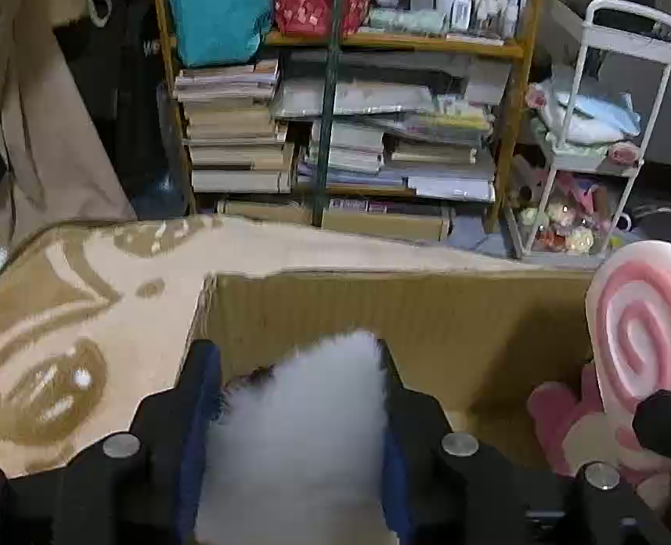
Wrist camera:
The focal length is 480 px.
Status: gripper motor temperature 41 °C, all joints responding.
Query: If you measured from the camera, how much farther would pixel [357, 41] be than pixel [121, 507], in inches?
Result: about 28.3 inches
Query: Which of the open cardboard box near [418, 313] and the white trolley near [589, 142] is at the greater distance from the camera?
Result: the white trolley
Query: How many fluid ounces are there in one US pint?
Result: 16 fluid ounces
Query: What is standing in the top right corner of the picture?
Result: It is a white trolley with shelves full of small items.
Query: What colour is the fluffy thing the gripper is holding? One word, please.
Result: White
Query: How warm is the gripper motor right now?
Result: 41 °C
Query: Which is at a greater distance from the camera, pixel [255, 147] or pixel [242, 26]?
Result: pixel [255, 147]
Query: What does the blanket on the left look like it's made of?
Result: It looks like a soft, fuzzy fabric.
